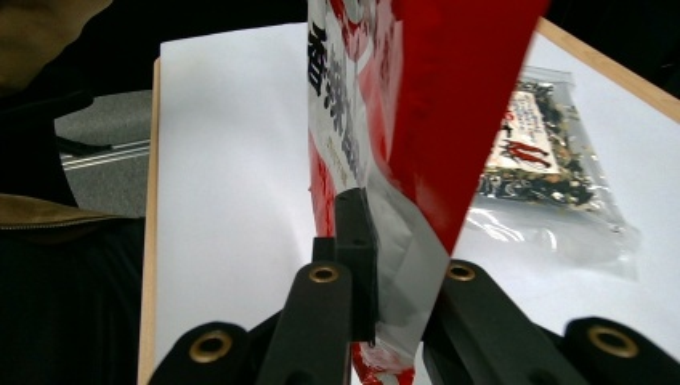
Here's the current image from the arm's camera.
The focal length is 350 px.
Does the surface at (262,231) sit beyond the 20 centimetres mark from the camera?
yes
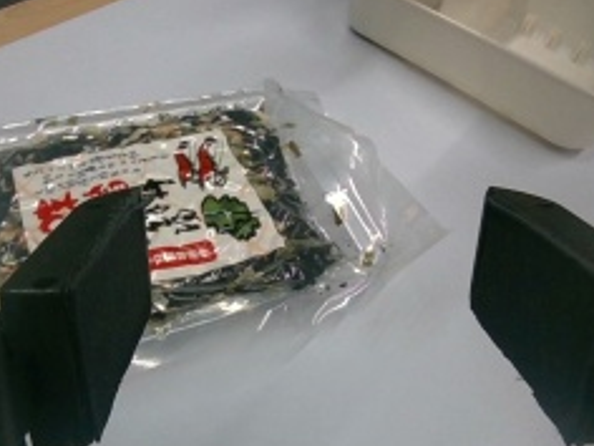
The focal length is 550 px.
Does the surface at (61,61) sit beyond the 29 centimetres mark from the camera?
yes
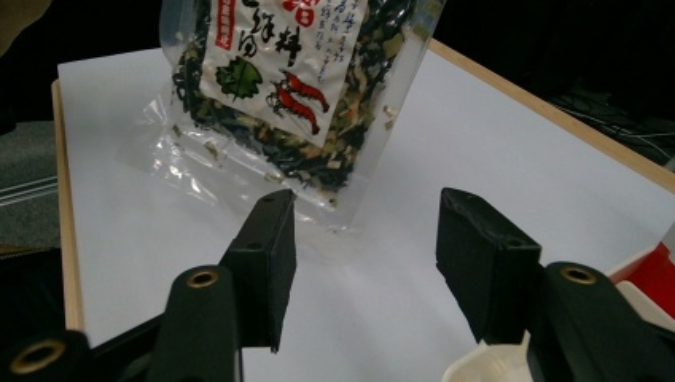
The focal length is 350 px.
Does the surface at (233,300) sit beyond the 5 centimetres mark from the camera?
yes
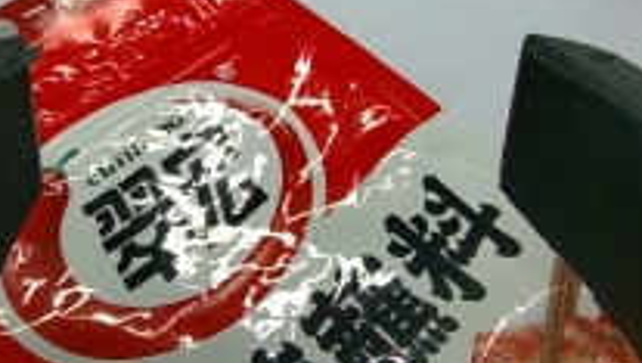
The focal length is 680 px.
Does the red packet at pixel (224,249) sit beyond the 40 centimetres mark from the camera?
no
